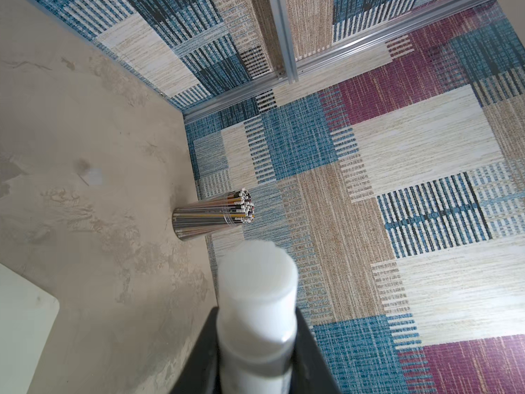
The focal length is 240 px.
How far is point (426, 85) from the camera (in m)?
0.643
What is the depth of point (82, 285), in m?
0.335
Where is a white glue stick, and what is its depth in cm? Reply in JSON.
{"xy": [256, 324], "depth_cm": 6.1}
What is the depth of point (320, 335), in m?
0.648
